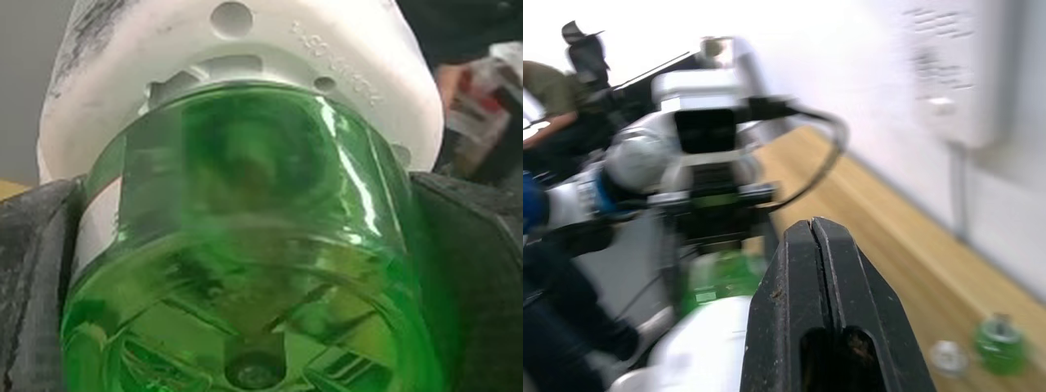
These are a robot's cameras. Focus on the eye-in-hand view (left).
Give the depth of the heater at (x=221, y=9) relative to the camera. [mm]
93 millimetres.

Tell me the distance between the camera and the spot at pixel (x=521, y=12). [mm]
338 millimetres.

How far apart, point to point, are the spot at pixel (x=87, y=119) and the heater at (x=221, y=9) in mm?
22 millimetres.

what depth is the spot at pixel (x=127, y=205) at
[mm]
80 millimetres.

